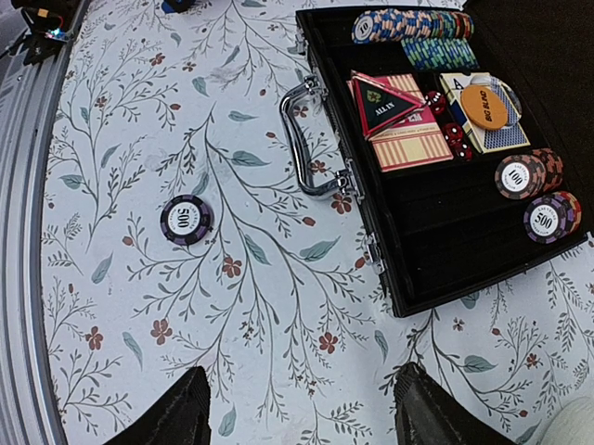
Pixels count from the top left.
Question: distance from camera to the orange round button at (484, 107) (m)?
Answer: approx. 0.23 metres

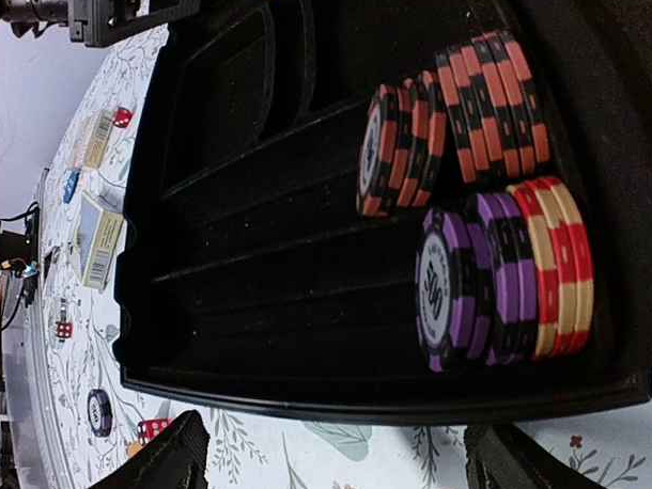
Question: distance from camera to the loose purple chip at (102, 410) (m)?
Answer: approx. 0.22 metres

